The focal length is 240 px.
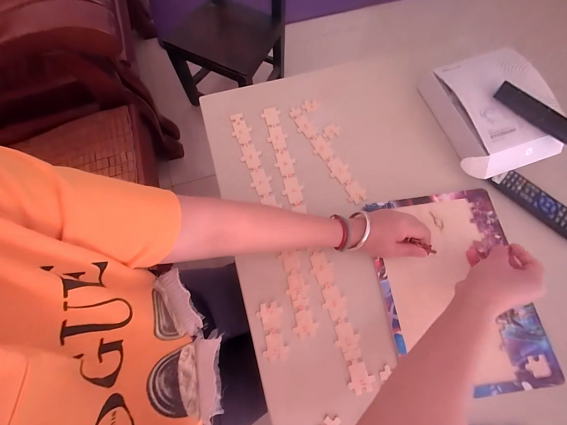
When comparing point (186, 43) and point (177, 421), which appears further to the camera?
point (186, 43)

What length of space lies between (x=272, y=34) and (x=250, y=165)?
2.458 ft

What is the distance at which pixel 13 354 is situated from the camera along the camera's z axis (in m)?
0.116

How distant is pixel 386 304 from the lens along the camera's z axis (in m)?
0.365

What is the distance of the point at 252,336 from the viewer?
1.170ft

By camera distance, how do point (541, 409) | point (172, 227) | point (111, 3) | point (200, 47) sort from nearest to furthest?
point (172, 227)
point (541, 409)
point (111, 3)
point (200, 47)

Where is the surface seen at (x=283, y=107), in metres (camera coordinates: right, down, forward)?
(0.000, -0.206, 0.472)

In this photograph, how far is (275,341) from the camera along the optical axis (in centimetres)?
35.4

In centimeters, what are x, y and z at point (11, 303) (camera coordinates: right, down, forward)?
(-16.4, 5.5, 14.4)

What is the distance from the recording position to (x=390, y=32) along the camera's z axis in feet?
4.895

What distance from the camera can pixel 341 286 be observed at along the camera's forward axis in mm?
373

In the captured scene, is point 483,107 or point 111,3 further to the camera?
point 111,3

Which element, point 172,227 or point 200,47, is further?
point 200,47

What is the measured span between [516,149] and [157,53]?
1330mm

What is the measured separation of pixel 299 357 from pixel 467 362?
0.203 meters

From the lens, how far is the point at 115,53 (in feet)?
1.923

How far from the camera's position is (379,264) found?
1.250ft

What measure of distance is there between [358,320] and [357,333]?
1.7cm

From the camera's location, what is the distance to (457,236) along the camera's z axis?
0.399 m

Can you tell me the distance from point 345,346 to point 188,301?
0.234m

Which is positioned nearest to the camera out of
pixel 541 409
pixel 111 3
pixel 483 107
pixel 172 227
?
pixel 172 227

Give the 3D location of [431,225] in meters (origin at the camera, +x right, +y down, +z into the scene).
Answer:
(0.251, 0.022, 0.407)

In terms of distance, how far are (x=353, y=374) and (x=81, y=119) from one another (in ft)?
2.898
